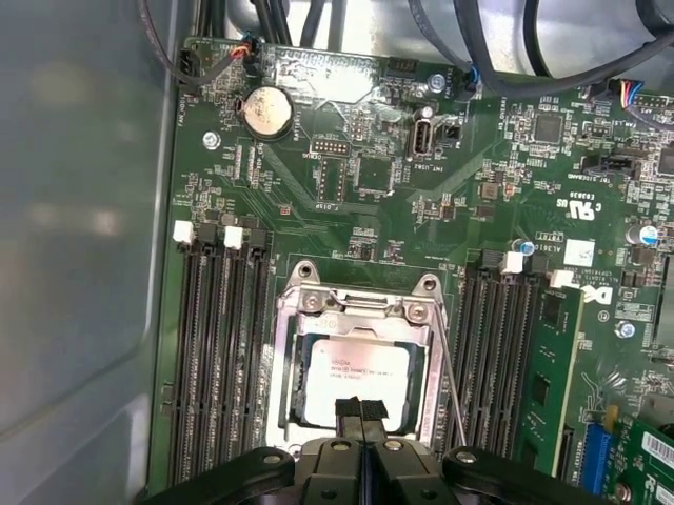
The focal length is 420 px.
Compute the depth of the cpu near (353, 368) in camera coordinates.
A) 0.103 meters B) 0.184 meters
B
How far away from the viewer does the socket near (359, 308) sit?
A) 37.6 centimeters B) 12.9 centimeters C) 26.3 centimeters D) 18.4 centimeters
D
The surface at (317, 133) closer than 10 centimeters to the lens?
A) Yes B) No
B
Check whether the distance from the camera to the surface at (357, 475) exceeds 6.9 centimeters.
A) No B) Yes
B
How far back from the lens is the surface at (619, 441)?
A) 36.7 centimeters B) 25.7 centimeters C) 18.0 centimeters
C
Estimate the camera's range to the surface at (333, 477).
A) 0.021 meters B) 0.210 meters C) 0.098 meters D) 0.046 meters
C
